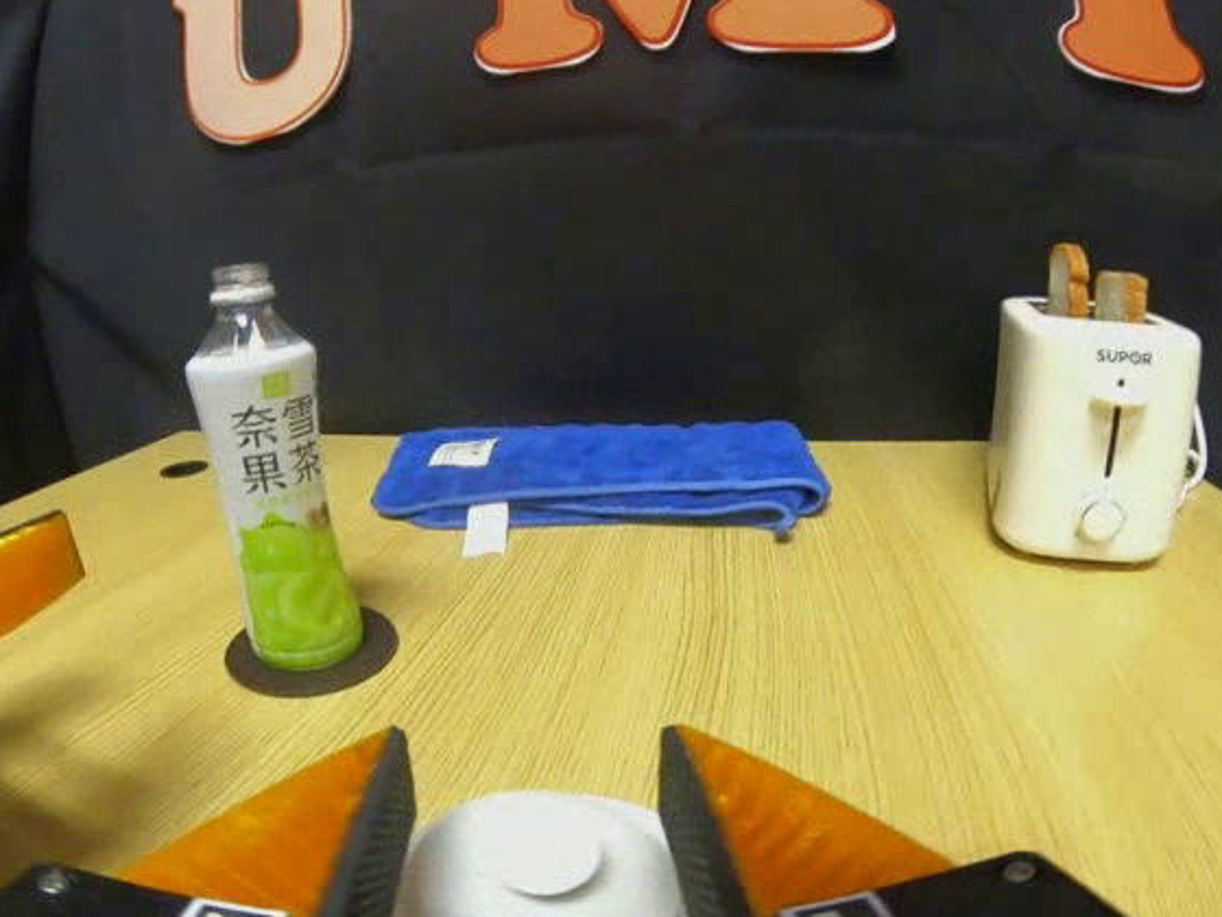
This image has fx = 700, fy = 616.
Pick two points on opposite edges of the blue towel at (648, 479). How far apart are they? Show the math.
True span: about 37.7 cm
Edges: (380, 479), (823, 479)
Span in the image = 823 - 380 = 443 px
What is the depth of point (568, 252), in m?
0.664
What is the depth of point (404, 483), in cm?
60.5
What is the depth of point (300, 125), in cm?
71.5
